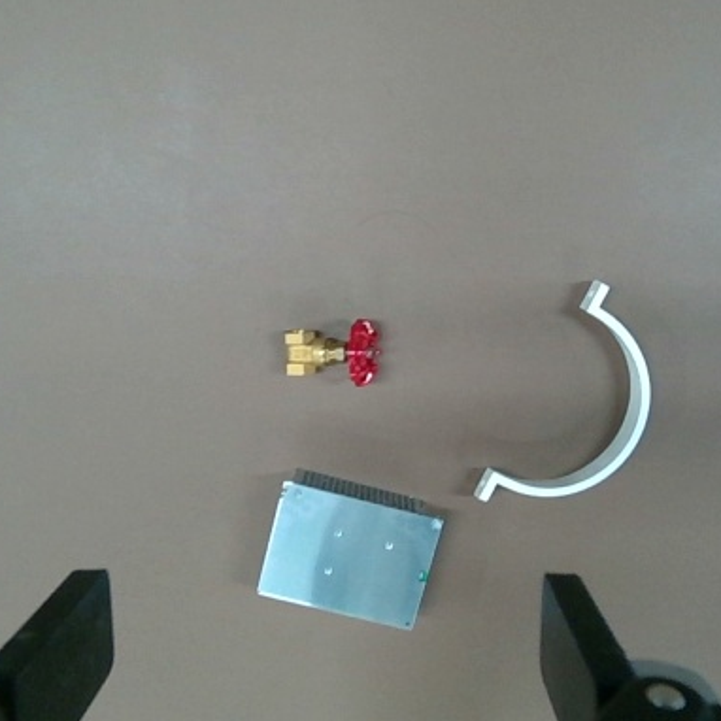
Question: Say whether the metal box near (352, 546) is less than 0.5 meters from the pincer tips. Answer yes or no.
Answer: Yes.

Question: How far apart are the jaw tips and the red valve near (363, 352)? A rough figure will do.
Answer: Estimated at 39 centimeters.

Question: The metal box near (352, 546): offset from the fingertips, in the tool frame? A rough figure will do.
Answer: Move the gripper 1 centimeter to the left, 14 centimeters down and 41 centimeters forward.

